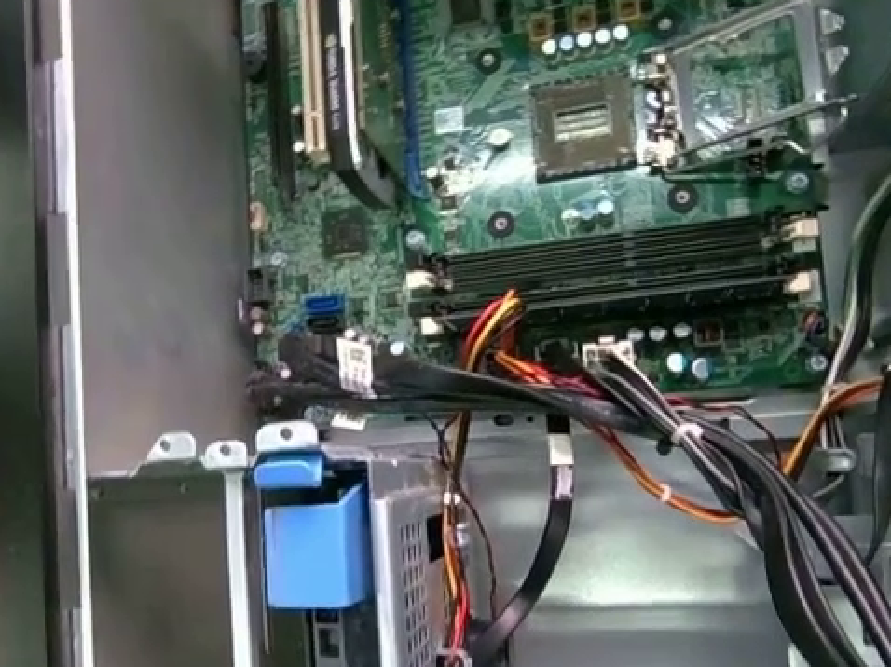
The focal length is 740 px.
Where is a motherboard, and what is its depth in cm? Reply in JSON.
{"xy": [582, 140], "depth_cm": 31.2}
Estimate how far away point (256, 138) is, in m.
0.36
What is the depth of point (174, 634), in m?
0.27
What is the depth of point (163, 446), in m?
0.20
